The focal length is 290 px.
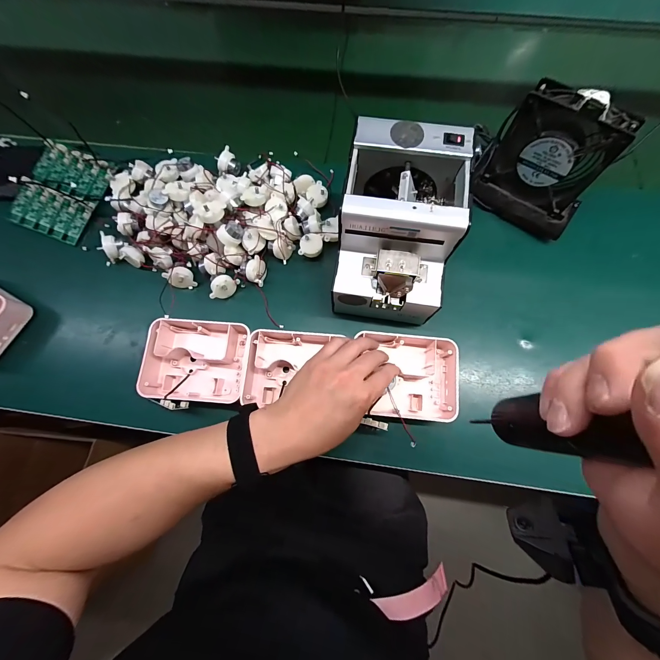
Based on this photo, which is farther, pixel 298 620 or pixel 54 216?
pixel 54 216

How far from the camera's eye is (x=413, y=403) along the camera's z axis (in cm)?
36.7

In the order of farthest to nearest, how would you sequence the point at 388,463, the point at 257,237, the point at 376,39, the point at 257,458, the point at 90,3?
the point at 376,39 → the point at 90,3 → the point at 257,237 → the point at 388,463 → the point at 257,458

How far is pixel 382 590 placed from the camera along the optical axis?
0.366m

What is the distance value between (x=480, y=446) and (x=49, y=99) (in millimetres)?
1151

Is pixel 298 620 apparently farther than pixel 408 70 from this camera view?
No

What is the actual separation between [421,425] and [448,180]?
0.296 metres

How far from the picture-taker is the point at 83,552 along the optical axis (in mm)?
220

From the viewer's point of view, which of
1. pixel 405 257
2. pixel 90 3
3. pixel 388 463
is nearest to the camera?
pixel 405 257

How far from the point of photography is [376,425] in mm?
320

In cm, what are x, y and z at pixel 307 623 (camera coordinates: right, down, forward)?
(-2.6, 34.2, 33.7)

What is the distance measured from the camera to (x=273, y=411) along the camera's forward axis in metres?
0.270

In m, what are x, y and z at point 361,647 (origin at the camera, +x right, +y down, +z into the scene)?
(0.036, 0.365, 0.333)

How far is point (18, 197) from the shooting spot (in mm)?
432

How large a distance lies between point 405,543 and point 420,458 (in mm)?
158

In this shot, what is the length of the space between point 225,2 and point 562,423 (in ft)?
3.097

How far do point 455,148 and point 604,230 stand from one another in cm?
39.9

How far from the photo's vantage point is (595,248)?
433mm

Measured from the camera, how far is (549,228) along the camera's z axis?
40.2cm

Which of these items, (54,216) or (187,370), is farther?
(54,216)

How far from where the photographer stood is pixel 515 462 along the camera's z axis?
0.302m

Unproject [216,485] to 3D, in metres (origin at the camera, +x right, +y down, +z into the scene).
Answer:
(-0.097, 0.133, 0.246)

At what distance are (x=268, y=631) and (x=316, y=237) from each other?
0.484 m
